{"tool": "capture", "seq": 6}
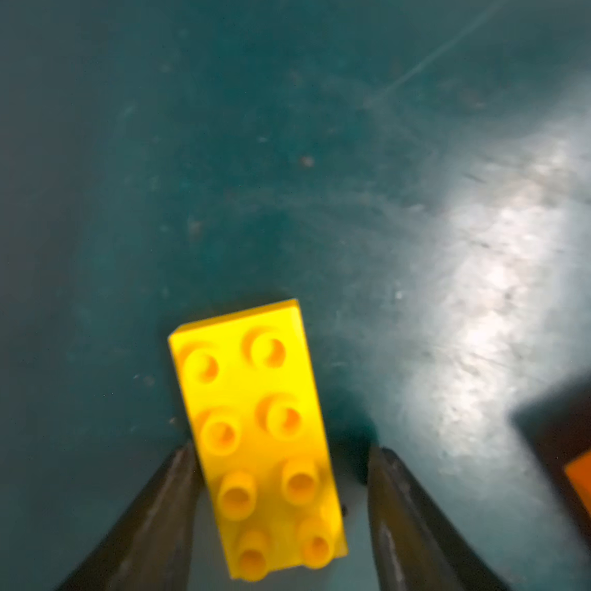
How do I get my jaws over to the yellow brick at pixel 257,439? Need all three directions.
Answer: left by 0.7 centimeters; up by 1.8 centimeters; back by 0.5 centimeters
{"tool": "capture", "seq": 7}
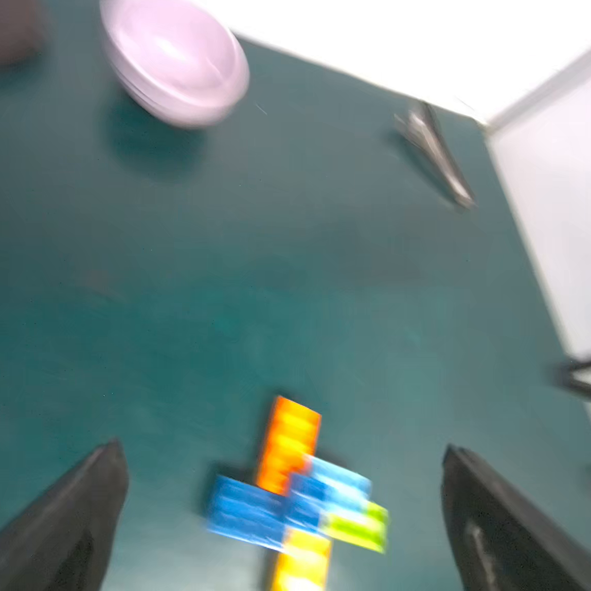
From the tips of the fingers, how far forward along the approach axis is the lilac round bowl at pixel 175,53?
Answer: around 34.6 centimeters
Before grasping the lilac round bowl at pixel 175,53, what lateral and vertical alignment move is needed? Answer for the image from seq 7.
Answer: left by 11.2 centimeters; up by 11.9 centimeters
